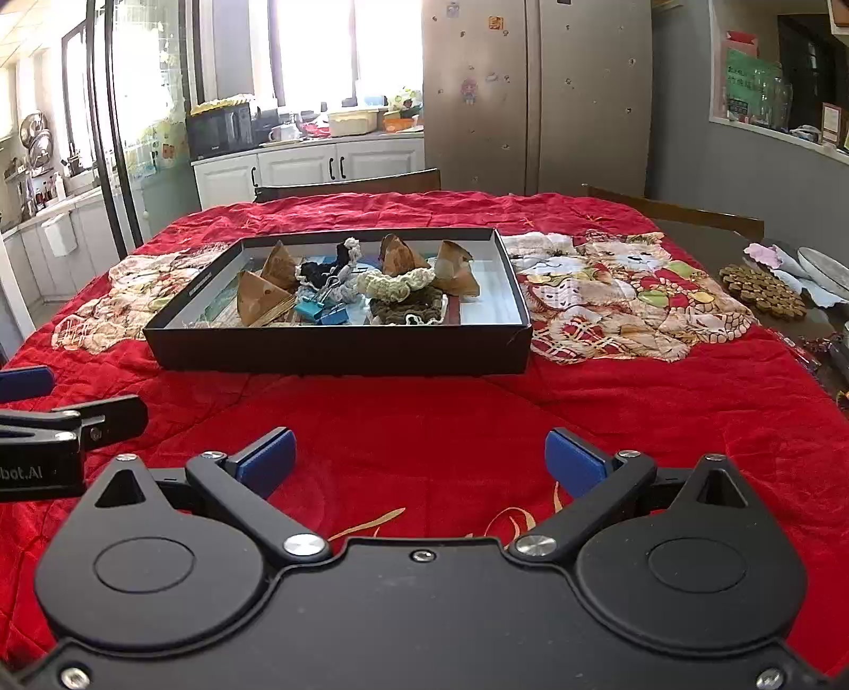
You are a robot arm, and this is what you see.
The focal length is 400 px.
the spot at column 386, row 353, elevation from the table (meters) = 0.020
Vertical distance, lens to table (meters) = 0.186
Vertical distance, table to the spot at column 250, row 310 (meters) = 0.022
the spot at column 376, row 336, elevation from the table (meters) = 0.034
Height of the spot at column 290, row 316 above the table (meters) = 0.000
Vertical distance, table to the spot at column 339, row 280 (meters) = 0.020
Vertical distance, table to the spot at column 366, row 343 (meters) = 0.028
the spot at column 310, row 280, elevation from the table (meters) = 0.022
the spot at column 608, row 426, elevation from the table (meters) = 0.000
